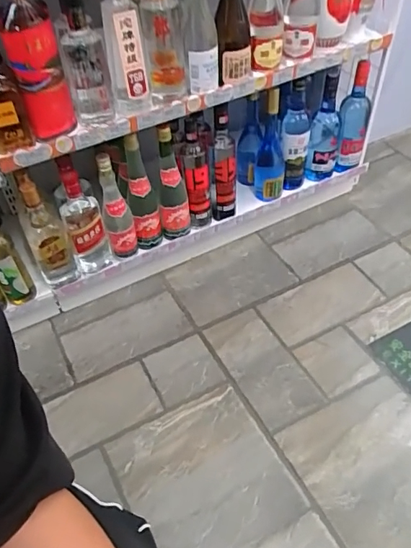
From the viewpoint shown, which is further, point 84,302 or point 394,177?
point 394,177

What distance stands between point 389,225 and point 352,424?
2.079 ft

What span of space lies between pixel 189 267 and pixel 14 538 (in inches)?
34.97

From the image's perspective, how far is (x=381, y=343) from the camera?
1025 mm

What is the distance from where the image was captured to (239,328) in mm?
1078

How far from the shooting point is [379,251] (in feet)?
4.063

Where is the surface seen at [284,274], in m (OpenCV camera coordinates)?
(0.205, 0.003, 1.198)

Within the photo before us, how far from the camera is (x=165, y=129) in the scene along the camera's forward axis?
980 millimetres

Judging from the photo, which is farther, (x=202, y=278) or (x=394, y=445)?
(x=202, y=278)

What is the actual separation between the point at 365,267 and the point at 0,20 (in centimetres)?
94.3

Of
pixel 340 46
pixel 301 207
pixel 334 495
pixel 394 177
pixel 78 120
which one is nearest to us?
pixel 334 495

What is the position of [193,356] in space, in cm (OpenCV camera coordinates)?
(-2.7, 18.9, 103.8)

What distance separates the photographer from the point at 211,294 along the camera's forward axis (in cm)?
115.5

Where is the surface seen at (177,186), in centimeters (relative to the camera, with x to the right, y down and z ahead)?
(-6.6, -19.9, 106.8)

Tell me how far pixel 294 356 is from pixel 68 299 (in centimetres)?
55.2

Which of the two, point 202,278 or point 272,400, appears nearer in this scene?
point 272,400

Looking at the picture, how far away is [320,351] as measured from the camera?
102.0cm

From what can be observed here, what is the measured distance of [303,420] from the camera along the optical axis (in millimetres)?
910

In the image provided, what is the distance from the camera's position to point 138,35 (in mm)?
835

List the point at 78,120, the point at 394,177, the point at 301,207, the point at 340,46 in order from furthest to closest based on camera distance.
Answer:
the point at 394,177, the point at 301,207, the point at 340,46, the point at 78,120

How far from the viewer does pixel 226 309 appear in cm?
112.1

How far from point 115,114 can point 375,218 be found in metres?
0.795

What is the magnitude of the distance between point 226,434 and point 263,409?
0.093 meters
